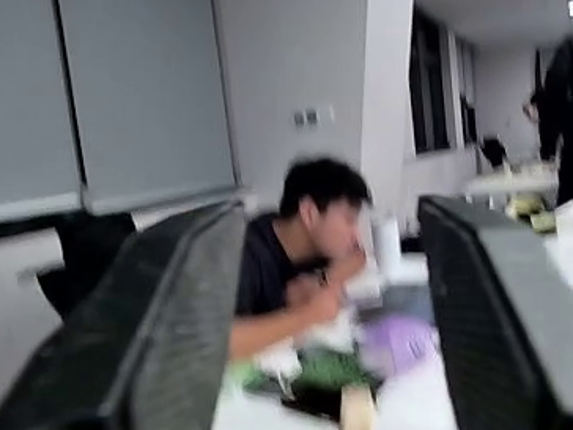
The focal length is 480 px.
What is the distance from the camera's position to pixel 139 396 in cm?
5.9

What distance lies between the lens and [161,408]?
0.065 metres

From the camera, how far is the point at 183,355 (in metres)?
0.071

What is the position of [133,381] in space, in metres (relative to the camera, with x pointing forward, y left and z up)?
(0.059, 0.018, -0.020)

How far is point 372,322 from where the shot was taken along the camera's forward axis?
1065 millimetres

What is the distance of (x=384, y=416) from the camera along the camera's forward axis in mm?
709

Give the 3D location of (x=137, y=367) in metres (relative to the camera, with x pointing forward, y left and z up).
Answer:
(0.060, 0.018, -0.018)

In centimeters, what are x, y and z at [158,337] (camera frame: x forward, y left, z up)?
(6.4, 1.6, -1.6)

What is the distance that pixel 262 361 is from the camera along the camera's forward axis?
36.60 inches

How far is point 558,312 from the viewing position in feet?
0.194

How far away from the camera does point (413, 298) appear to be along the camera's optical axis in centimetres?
117.6

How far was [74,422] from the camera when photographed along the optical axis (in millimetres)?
55
